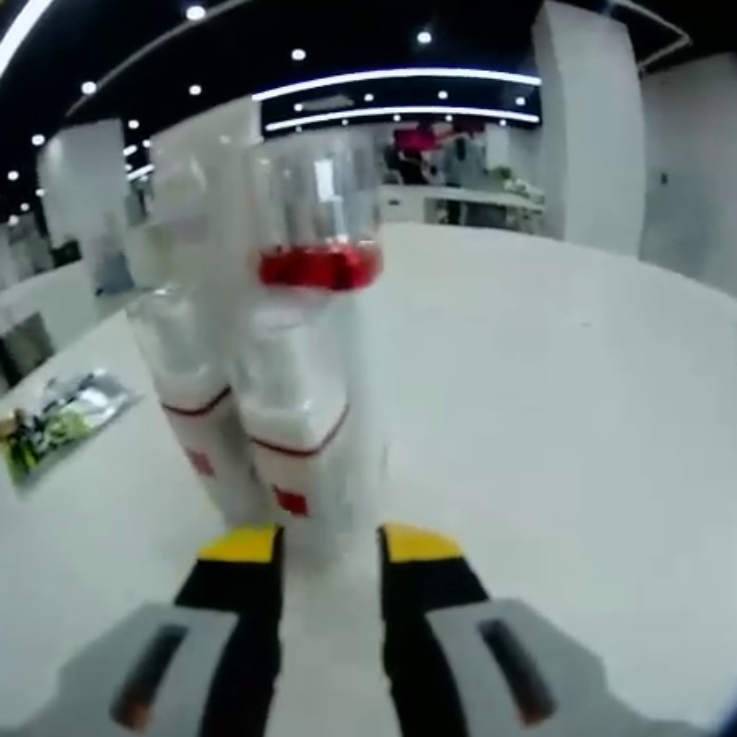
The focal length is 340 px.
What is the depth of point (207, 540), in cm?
15.5
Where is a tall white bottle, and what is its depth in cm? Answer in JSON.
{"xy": [294, 410], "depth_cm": 9.2}
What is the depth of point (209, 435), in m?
0.121
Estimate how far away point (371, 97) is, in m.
4.107
